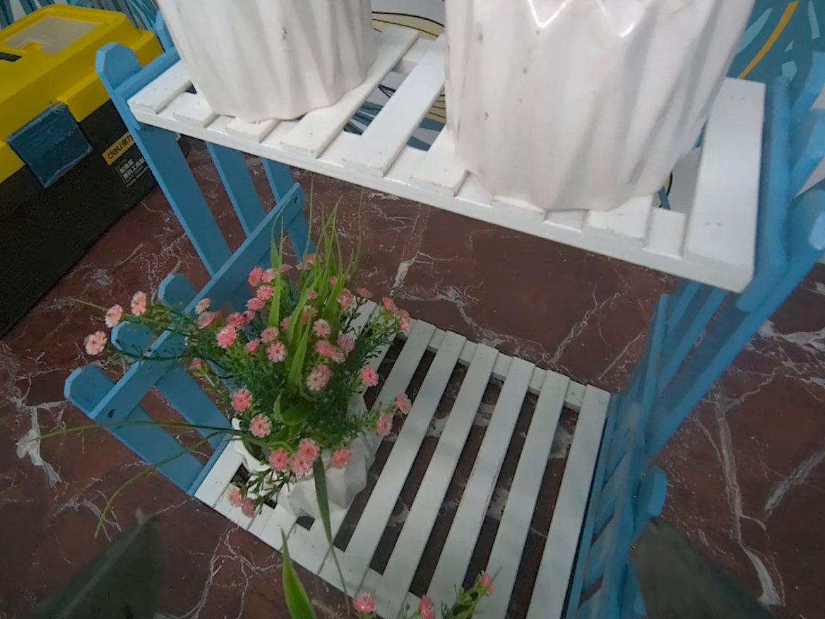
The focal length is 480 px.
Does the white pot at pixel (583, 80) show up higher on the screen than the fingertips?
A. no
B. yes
B
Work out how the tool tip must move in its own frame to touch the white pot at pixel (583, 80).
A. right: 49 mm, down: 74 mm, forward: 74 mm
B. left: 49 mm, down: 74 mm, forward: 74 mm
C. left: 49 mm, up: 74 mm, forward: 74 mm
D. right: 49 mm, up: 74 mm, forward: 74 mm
D
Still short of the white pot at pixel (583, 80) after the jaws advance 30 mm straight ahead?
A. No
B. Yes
B
